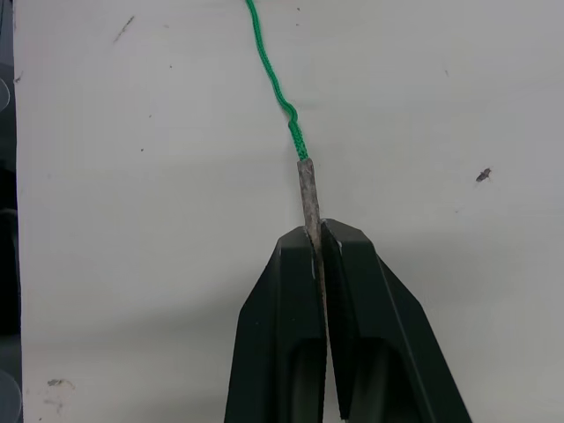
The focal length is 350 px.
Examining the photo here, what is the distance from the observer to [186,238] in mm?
117

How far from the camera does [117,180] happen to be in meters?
0.124

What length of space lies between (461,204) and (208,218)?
90mm

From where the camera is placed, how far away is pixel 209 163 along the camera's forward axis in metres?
0.125

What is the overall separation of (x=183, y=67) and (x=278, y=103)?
42mm

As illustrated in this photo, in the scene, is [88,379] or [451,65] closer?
[88,379]

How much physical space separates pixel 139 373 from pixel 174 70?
111 mm

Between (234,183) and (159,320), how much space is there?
0.051 m

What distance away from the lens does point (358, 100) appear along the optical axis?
0.433 feet

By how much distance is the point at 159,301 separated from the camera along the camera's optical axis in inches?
4.38

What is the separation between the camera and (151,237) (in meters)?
0.118

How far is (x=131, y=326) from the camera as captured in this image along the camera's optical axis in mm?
109

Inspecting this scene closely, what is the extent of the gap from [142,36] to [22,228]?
0.090 meters

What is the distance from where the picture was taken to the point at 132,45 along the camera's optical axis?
0.143m

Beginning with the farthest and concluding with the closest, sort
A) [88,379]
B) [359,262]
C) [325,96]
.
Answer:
[325,96], [88,379], [359,262]

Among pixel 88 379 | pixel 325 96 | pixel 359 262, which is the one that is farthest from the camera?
pixel 325 96

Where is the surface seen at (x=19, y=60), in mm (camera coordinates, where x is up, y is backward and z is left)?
(60, -138, 107)

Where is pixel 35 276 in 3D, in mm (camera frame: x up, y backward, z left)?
(-22, -113, 82)

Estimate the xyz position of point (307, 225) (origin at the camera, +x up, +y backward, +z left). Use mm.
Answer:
(-5, -108, -8)

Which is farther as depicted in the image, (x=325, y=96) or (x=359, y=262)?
(x=325, y=96)

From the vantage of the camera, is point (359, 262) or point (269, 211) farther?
point (269, 211)

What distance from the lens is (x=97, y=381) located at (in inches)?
4.13

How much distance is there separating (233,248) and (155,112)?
6.2cm
